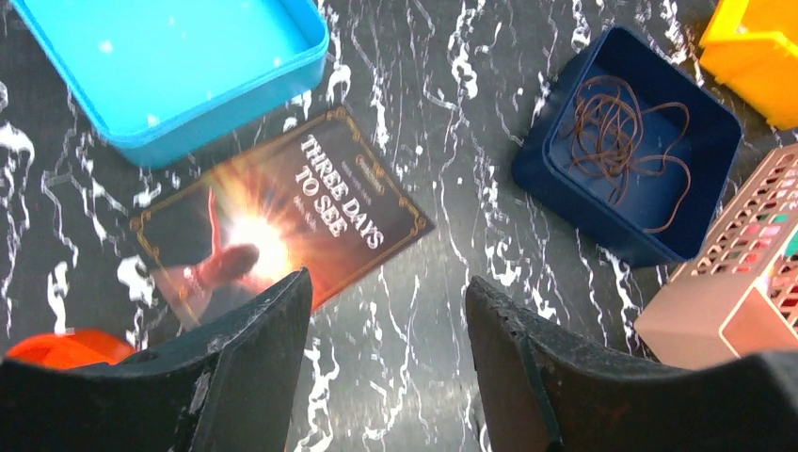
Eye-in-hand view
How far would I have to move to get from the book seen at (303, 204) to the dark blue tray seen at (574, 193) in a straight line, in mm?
About 243 mm
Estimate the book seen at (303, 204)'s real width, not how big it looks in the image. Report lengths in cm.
About 14.2 cm
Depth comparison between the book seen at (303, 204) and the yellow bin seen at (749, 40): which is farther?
The yellow bin
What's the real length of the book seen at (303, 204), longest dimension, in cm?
About 20.6 cm
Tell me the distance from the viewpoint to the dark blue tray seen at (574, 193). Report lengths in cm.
About 37.0 cm
